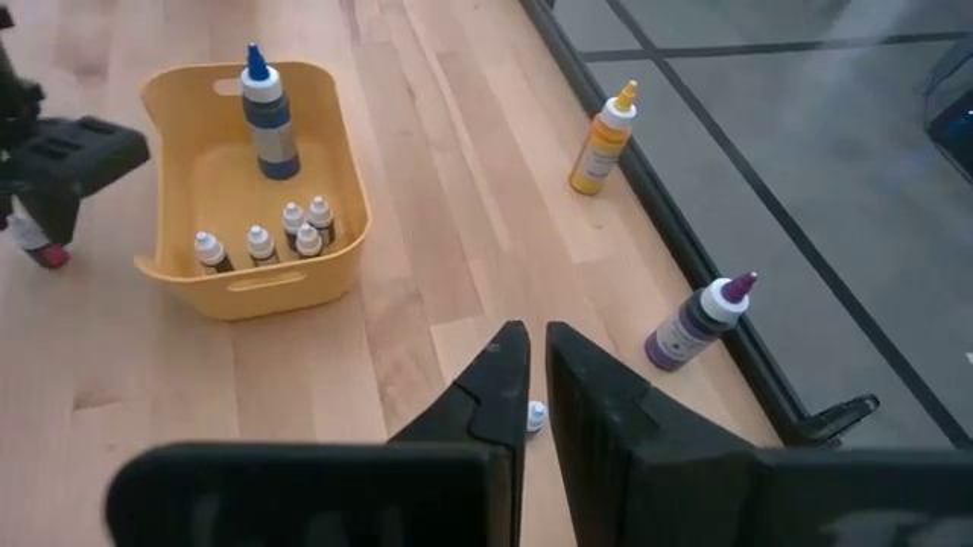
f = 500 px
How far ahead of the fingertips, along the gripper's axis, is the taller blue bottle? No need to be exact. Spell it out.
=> thirty centimetres
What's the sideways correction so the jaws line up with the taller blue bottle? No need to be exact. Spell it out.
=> left by eighteen centimetres
